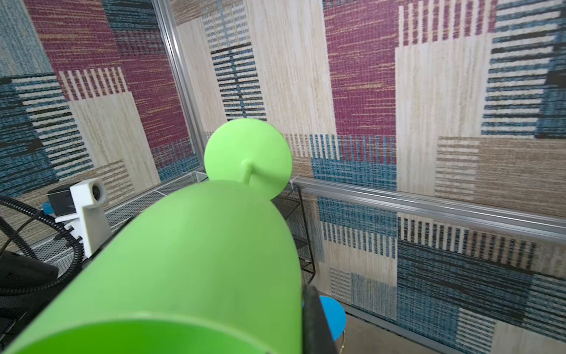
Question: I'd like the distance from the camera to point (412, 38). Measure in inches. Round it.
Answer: The camera is 16 in from point (412, 38).

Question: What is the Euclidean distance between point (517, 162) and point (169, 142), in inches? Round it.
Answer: Just about 34 in.

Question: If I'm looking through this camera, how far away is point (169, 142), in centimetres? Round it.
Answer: About 80 cm.

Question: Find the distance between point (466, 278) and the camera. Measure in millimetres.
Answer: 533 mm, roughly.

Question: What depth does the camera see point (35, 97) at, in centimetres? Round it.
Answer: Maybe 56 cm.

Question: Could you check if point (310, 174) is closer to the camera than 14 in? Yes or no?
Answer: no

